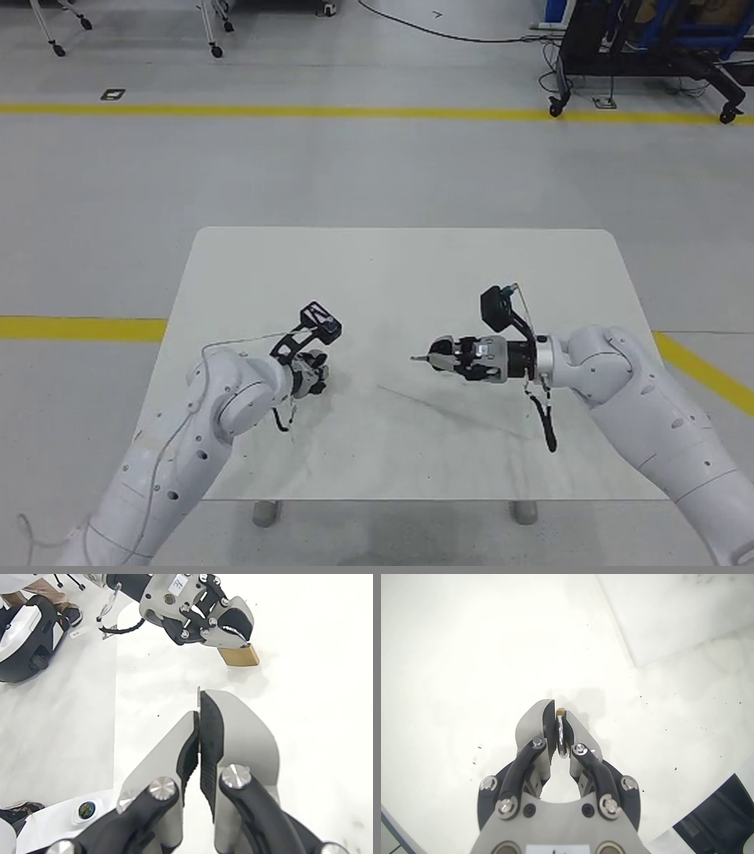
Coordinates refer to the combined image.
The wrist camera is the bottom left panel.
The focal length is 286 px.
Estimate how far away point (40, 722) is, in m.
1.621
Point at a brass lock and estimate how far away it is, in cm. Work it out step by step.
Location: (241, 656)
Endpoints: (222, 659), (256, 654)
Span in pixels = √((256 − 222)² + (659 − 654)²) = 34 px
Actual span ≈ 4.1 cm
Distance = focal length × actual span / span in pixels = 286 × 4.1 / 34 = 34.5 cm
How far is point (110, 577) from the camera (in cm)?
27.6
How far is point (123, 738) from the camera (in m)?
0.383
